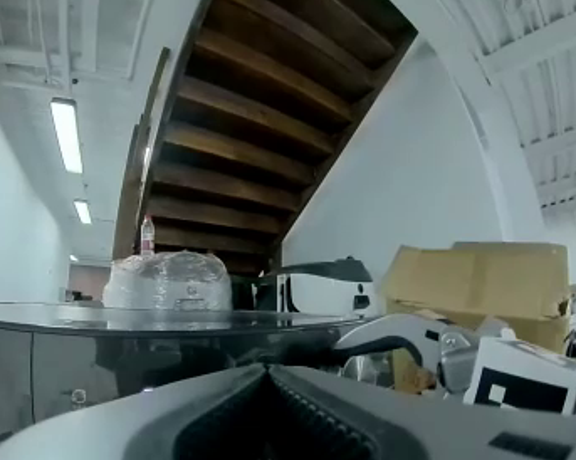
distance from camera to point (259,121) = 149 cm
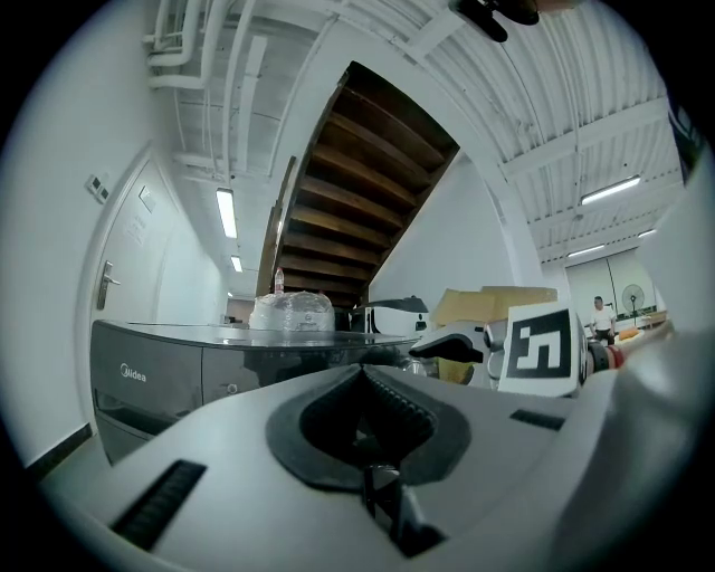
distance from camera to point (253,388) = 15 cm
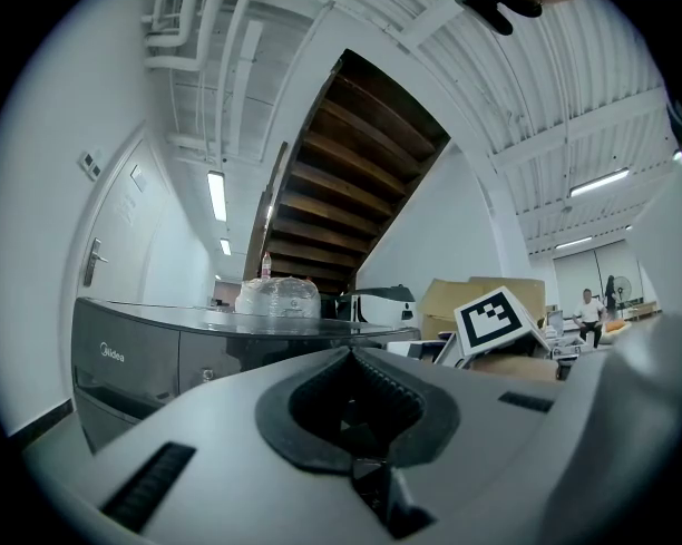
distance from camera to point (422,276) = 152 cm
